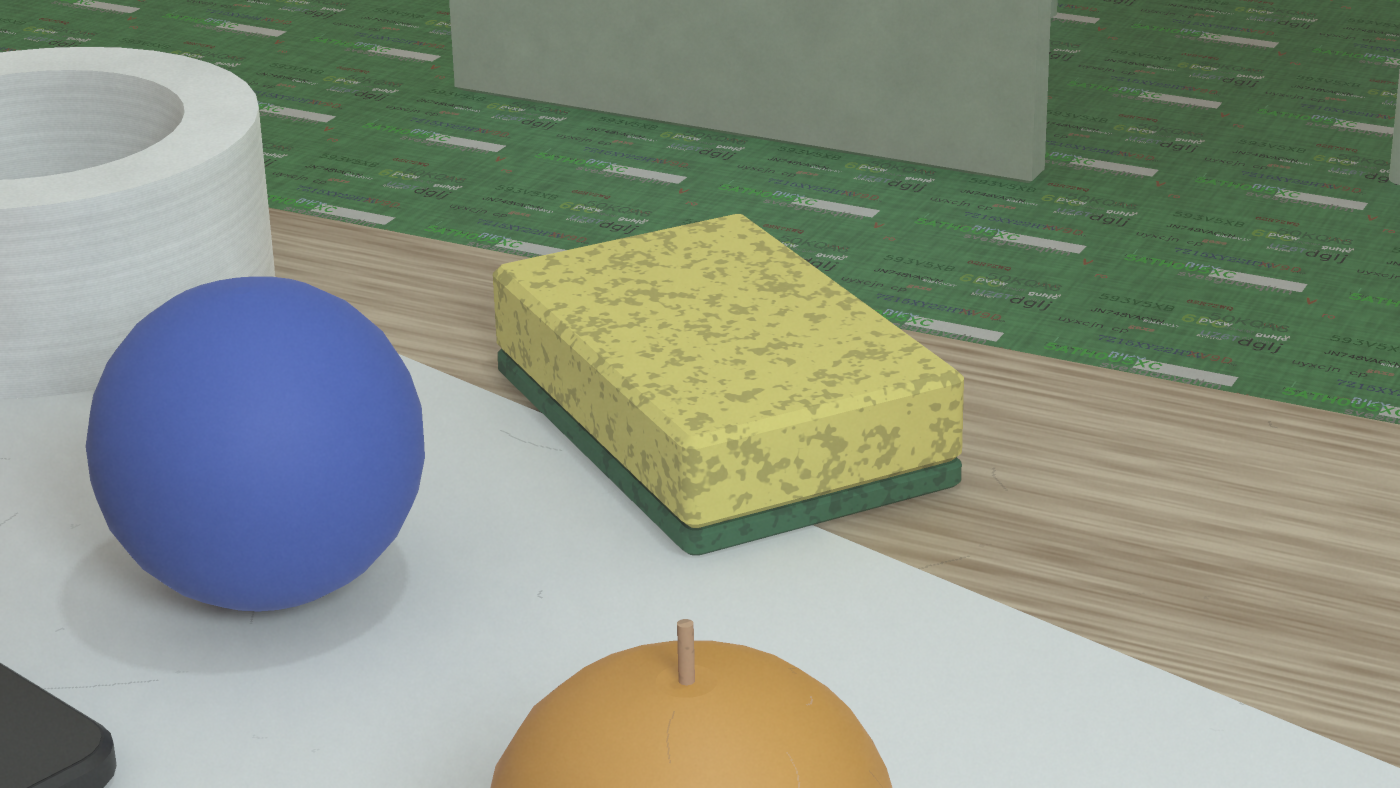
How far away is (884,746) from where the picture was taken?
0.500m

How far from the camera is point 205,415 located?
1.670ft

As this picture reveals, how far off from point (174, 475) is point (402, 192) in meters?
1.890

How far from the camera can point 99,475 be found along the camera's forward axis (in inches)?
20.64

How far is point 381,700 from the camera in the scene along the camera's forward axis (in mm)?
518

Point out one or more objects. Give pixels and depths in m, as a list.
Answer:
- ball (255, 443): 0.509 m

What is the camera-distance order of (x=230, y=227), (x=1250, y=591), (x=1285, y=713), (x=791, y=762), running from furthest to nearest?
(x=230, y=227)
(x=1250, y=591)
(x=1285, y=713)
(x=791, y=762)

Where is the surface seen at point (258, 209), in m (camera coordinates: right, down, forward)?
(-0.109, -0.046, 0.670)

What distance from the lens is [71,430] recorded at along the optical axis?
62.2cm

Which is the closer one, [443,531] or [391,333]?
[443,531]

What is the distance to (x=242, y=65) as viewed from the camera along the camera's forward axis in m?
2.692

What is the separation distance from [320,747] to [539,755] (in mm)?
108

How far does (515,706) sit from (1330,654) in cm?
15.8

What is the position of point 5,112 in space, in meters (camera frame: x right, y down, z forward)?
(-0.180, -0.073, 0.702)

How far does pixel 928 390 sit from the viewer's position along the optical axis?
0.574 m

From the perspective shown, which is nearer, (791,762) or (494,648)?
(791,762)

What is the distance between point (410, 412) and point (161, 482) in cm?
5.1

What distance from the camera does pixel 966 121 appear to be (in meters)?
2.373
